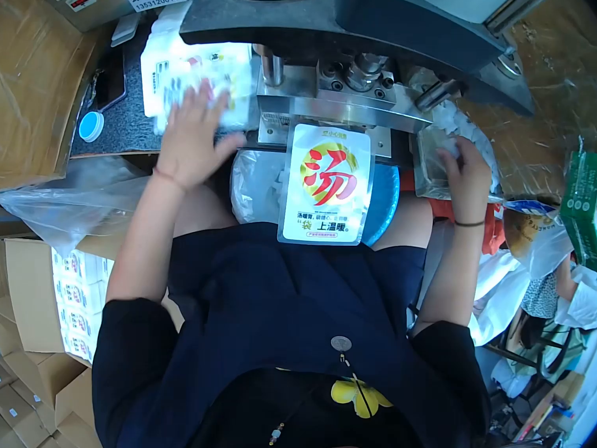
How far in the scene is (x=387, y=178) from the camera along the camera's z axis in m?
0.538

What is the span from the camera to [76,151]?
32.7 cm

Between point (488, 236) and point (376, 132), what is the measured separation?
20.00 inches

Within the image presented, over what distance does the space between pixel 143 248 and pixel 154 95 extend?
0.258 meters

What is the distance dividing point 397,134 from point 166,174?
486 mm

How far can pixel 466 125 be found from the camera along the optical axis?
0.342m

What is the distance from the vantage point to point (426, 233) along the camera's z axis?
0.570m

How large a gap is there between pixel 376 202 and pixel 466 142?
0.285m

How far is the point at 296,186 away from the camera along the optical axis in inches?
13.00

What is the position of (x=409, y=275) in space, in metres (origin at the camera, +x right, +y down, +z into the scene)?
(0.250, 0.115, 0.500)

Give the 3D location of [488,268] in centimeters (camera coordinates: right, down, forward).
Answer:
(66.6, 15.4, 64.9)

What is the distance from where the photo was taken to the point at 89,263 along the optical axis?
63.4 cm

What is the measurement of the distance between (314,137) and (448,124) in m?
0.261

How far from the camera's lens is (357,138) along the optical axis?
32.7 centimetres

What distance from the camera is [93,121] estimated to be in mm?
307

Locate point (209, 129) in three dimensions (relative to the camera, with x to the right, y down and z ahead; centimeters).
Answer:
(-13.2, -14.3, 33.3)

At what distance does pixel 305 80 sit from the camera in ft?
0.730

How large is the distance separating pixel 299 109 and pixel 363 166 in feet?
0.401
